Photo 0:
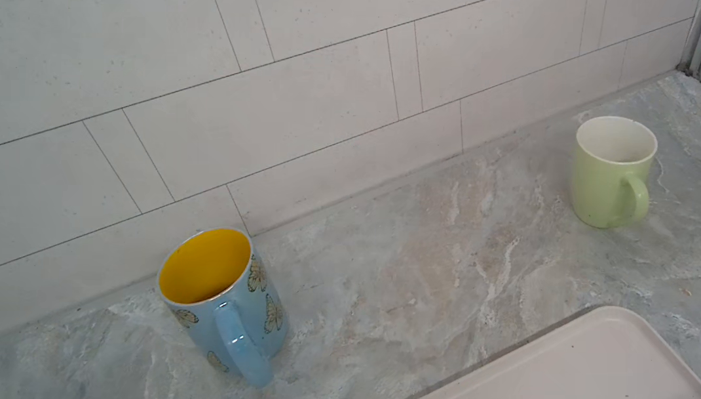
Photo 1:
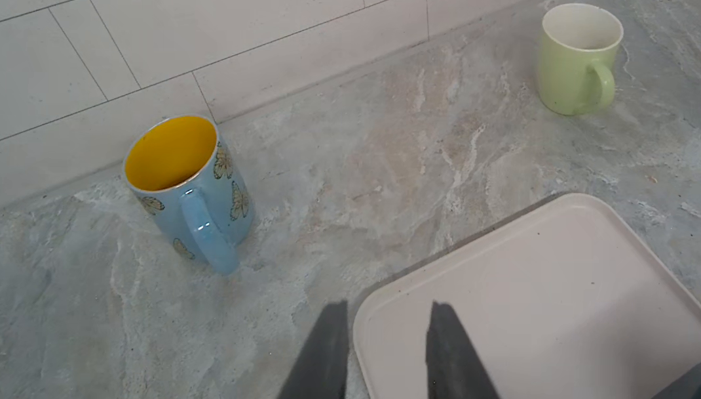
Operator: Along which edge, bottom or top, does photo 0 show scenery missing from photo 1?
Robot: top
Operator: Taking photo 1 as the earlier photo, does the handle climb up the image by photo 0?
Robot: no
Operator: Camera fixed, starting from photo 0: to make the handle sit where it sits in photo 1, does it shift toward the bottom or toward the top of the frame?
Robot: toward the top
